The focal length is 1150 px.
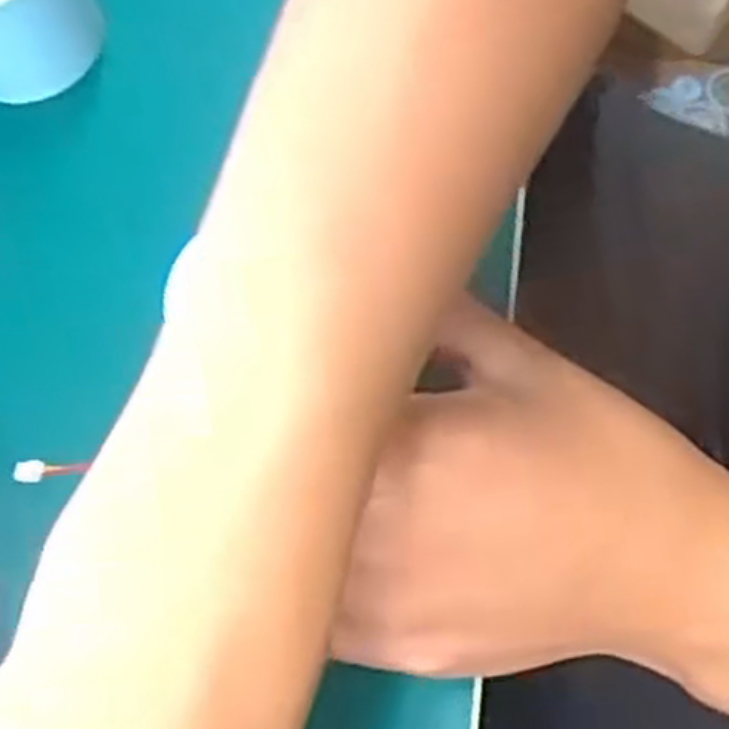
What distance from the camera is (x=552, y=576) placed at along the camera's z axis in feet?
0.896

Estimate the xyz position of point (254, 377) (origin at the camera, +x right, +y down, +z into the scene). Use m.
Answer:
(-0.021, 0.003, 0.226)

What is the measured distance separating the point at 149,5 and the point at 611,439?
0.317 metres

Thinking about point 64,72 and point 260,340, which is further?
point 64,72

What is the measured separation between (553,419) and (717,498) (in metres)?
0.048

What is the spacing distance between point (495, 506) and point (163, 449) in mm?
83

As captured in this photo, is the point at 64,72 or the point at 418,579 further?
the point at 64,72

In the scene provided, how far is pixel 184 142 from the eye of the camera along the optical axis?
0.507 metres

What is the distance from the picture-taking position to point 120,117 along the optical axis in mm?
513

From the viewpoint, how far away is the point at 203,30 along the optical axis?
48.6cm

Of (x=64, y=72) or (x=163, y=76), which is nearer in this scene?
(x=64, y=72)

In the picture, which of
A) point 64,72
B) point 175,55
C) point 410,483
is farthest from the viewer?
point 175,55

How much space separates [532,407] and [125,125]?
0.991 ft

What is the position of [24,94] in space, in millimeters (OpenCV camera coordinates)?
(-113, -90, 387)

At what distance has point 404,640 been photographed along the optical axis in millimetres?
287

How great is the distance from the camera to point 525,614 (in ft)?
0.917

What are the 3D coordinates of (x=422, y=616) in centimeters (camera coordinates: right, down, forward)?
(1.4, 6.1, 28.2)

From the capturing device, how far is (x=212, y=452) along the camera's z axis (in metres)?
0.224

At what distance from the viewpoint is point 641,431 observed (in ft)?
0.943

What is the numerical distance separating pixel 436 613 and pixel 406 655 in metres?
0.015

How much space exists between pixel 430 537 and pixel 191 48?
0.299 m

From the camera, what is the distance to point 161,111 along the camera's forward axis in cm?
51.0

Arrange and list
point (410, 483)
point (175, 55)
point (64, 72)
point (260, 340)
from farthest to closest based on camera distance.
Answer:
1. point (175, 55)
2. point (64, 72)
3. point (410, 483)
4. point (260, 340)
